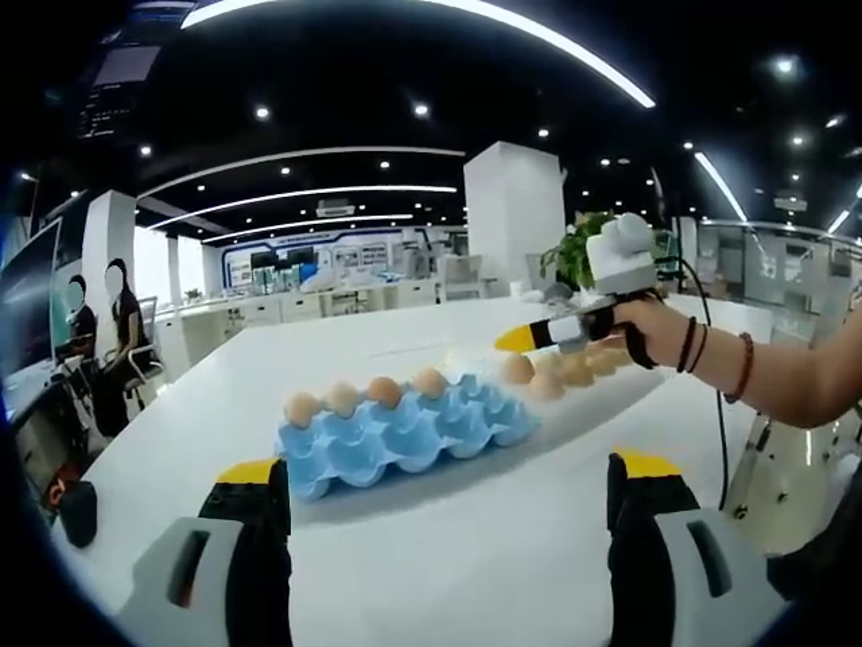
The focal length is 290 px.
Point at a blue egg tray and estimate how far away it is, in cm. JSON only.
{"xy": [352, 450], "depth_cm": 22.1}
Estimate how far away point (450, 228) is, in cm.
617.5
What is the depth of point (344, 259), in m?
5.648
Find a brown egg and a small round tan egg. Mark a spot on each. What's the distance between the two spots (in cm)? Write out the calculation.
Brown egg: pixel (384, 390), depth ≈ 29.3 cm
Small round tan egg: pixel (519, 371), depth ≈ 33.5 cm
Difference in the image plane ≈ 15.4 cm
Depth difference = 33.5 - 29.3 = 4.2 cm
Straight-line distance = √(difference in the image plane² + depth difference²) = √(15.4² + 4.2²) = 16.0 cm
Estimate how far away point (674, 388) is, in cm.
31.4
